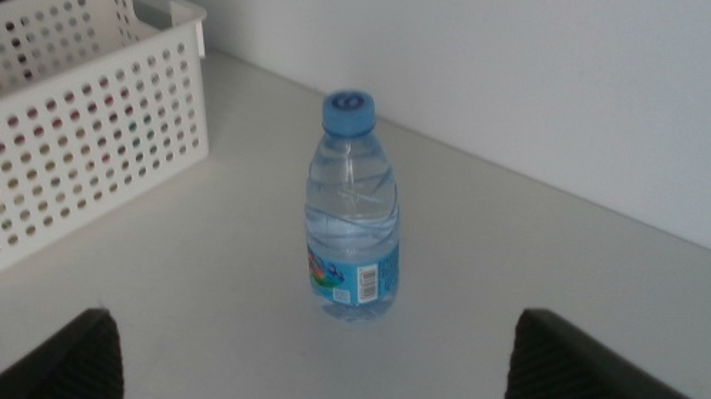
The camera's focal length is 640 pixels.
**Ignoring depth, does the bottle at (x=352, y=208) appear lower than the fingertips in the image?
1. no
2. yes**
1.

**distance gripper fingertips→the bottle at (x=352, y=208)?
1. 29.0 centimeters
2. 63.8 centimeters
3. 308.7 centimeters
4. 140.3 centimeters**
1.

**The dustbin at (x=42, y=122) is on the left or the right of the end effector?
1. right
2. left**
2.

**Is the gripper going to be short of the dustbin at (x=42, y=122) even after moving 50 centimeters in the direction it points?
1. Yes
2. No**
2.

